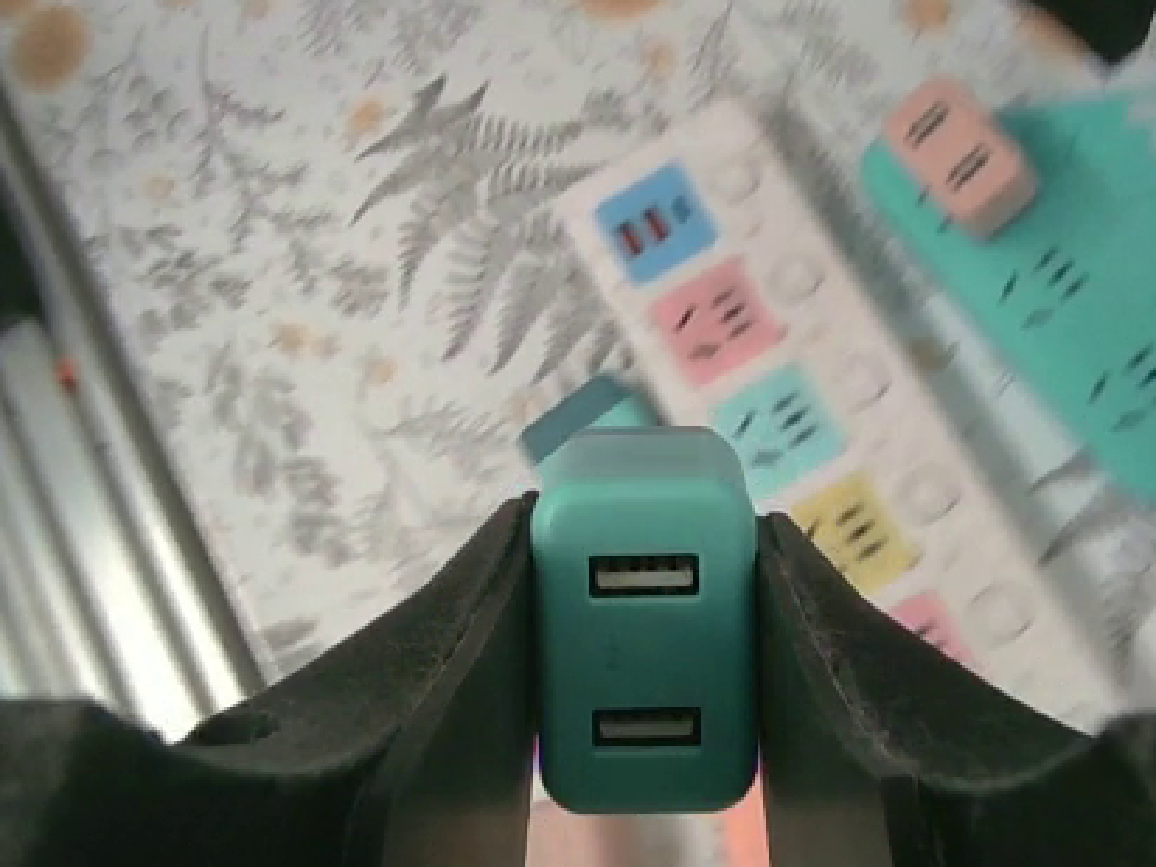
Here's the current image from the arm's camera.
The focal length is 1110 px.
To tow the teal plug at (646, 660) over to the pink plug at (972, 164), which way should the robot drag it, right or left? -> right
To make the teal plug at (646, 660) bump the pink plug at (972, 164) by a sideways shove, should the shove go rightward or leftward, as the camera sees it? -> rightward
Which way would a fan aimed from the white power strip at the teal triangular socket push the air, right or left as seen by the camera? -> right
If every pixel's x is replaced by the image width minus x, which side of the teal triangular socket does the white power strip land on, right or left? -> right
